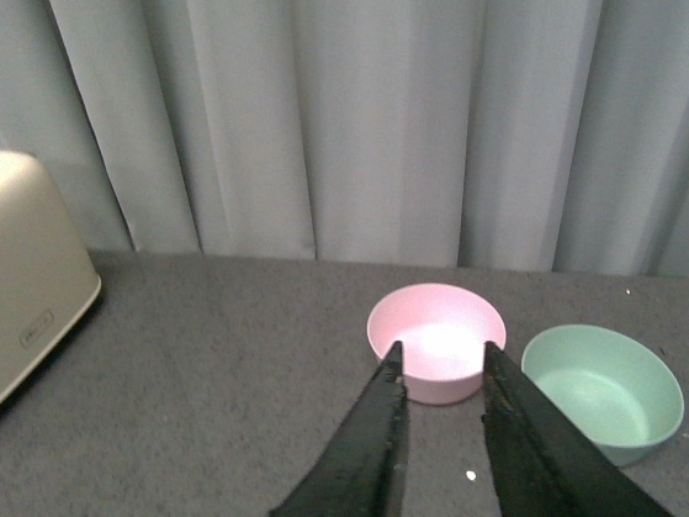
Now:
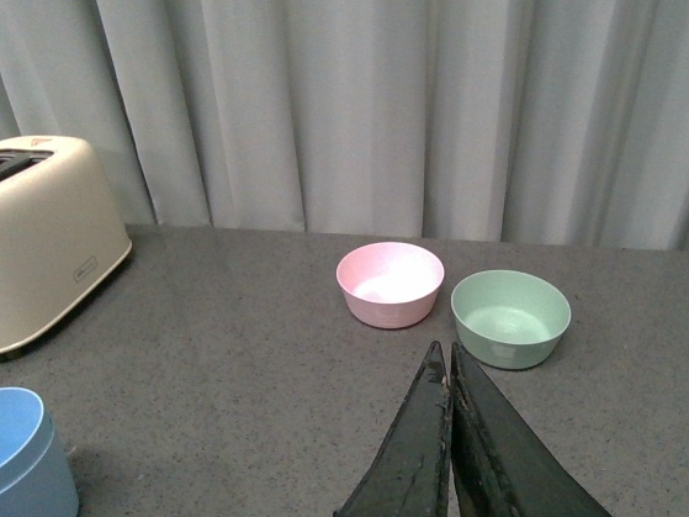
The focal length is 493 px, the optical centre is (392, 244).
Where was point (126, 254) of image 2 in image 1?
[93, 298]
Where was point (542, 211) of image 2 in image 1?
[603, 234]
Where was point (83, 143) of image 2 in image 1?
[29, 162]
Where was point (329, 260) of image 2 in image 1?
[350, 301]
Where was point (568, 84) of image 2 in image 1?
[651, 82]
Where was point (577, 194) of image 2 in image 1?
[650, 215]
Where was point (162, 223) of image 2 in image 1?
[139, 250]
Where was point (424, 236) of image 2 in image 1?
[460, 264]
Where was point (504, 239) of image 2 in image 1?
[557, 268]
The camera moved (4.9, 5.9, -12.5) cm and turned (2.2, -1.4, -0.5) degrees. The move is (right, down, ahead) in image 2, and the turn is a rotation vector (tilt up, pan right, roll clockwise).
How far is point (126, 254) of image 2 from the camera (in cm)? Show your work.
Same point in image 1: (93, 298)
Lens distortion: small
With the camera's turn undone = (93, 298) rotated by (-2.2, 1.4, 0.5) degrees = (107, 314)
Parallax in y = 314 - 254 = 60 px
Pixels from centre = 314 - 244 = 70 px
Depth = (focal length * move down - pixels from centre * move ahead) / parallax = (493 * 5.9 - 70 * (-12.5)) / 60 = (2908.7 - (-875)) / 60 = 3783.7 / 60 = 63.1 cm
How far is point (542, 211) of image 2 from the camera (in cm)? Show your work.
Same point in image 1: (603, 234)
Lens distortion: small
With the camera's turn undone = (603, 234) rotated by (-2.2, 1.4, 0.5) degrees = (617, 255)
Parallax in x = 617 - 542 = 75 px
Pixels from centre = 617 - 392 = 225 px
Depth = (focal length * move right - pixels from centre * move ahead) / parallax = (493 * 4.9 - 225 * (-12.5)) / 75 = (2415.7 - (-2812.5)) / 75 = 5228.2 / 75 = 69.7 cm
